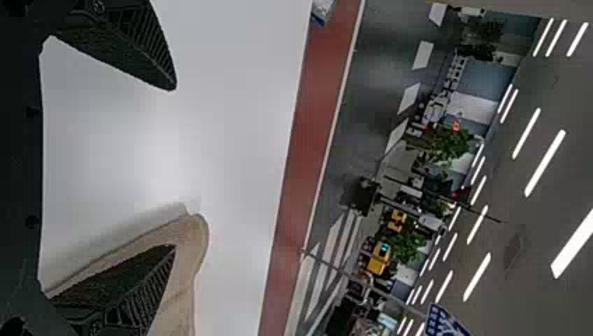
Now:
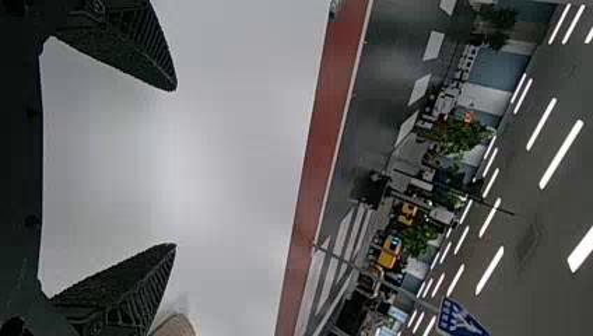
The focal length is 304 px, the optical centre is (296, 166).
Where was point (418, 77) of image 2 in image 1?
[408, 86]
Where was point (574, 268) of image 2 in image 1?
[557, 273]
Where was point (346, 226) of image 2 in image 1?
[335, 232]
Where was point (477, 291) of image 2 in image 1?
[465, 298]
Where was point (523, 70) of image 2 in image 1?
[510, 81]
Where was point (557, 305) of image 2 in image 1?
[541, 311]
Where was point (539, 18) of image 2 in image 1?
[524, 31]
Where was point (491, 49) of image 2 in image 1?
[479, 60]
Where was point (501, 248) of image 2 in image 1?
[488, 255]
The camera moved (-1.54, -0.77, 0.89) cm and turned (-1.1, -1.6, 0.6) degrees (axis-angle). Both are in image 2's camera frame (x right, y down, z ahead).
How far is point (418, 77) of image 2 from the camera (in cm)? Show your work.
Same point in image 1: (408, 86)
Lens distortion: small
Corrected for the turn = (408, 86) rotated by (1.1, 1.6, -0.6) degrees = (417, 78)
Parallax in x = 417 − 418 = -1 px, too small to triangulate
Depth by eye ≈ 612.7 cm
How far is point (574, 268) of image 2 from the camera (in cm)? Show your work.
Same point in image 1: (557, 273)
Lens distortion: small
Corrected for the turn = (557, 273) rotated by (1.1, 1.6, -0.6) degrees = (571, 266)
Parallax in x = 571 − 574 = -3 px, too small to triangulate
Depth by eye ≈ 331.9 cm
